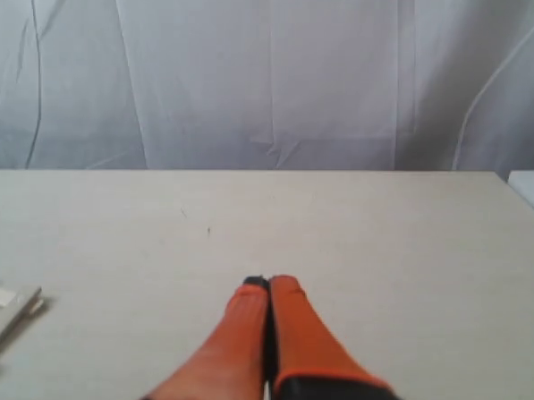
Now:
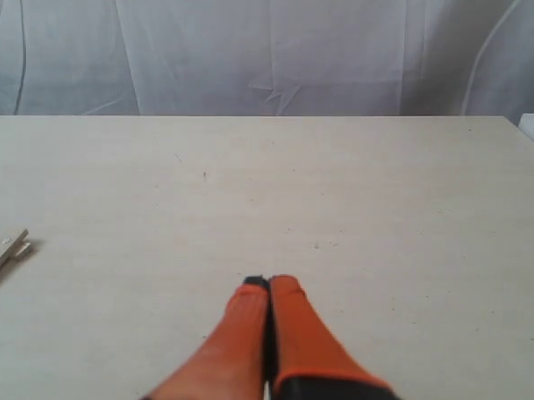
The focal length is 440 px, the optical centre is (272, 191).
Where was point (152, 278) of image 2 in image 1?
[158, 336]
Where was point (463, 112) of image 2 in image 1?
[454, 168]
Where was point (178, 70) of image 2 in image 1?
[184, 125]
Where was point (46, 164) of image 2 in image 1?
[58, 219]
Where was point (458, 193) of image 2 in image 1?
[449, 251]
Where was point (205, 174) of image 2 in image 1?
[209, 229]
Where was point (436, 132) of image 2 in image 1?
[428, 189]
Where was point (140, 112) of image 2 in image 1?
[148, 166]
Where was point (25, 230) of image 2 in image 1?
[39, 287]
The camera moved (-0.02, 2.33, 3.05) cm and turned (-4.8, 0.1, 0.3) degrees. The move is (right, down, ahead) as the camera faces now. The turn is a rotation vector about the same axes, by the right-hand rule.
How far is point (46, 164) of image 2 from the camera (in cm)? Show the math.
In image 1: (58, 219)
Lens distortion: small
With the camera's turn undone = (58, 219) rotated by (4.8, -0.1, -0.3) degrees = (58, 183)
Disparity in y = 183 - 164 = 19 px
Pixels from centre = 183 - 191 = -8 px
Depth = (focal length · move down - pixels from centre · move ahead) / disparity = (440 · 2.33 - (-8) · 3.05) / 19 = (1025.2 - (-24.4)) / 19 = 1049.6 / 19 = 55.2 cm
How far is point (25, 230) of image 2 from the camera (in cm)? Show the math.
In image 1: (39, 287)
Lens distortion: small
With the camera's turn undone = (39, 287) rotated by (4.8, -0.1, -0.3) degrees = (42, 250)
Disparity in y = 250 - 230 = 20 px
Pixels from centre = 250 - 191 = 59 px
Depth = (focal length · move down - pixels from centre · move ahead) / disparity = (440 · 2.33 - 59 · 3.05) / 20 = (1025.2 - 179.95) / 20 = 845.25 / 20 = 42.3 cm
